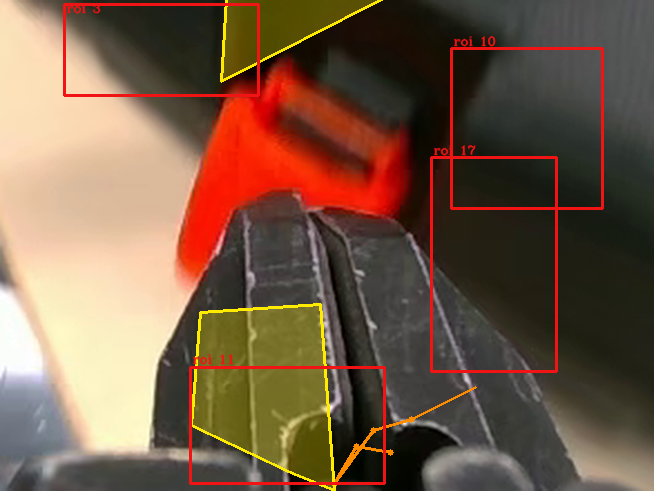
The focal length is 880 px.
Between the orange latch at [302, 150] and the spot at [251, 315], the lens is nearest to the spot at [251, 315].
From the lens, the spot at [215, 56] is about 13.6 centimeters away.
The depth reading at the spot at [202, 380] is 6.7 centimeters.
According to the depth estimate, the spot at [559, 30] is 11.7 centimeters from the camera.
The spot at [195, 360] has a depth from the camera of 6.9 centimeters.
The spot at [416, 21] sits 12.2 centimeters from the camera.
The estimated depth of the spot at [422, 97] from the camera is 12.7 centimeters.
